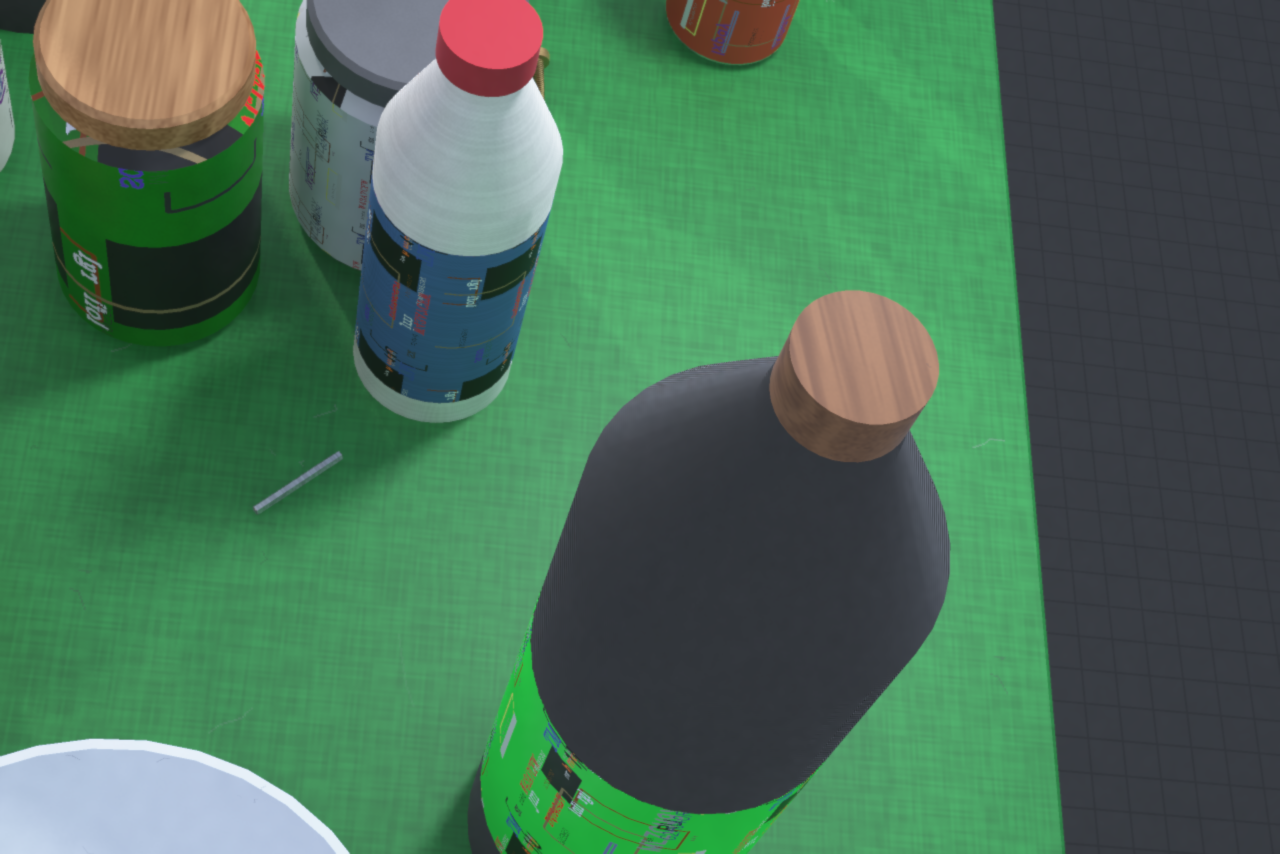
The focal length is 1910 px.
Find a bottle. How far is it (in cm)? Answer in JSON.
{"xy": [724, 596], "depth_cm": 40.2}
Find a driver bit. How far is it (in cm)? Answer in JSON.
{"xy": [297, 483], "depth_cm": 67.2}
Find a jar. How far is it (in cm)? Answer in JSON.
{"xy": [151, 161], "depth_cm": 59.1}
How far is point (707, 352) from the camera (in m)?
0.733
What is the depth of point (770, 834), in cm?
64.7
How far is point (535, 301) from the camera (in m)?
0.730
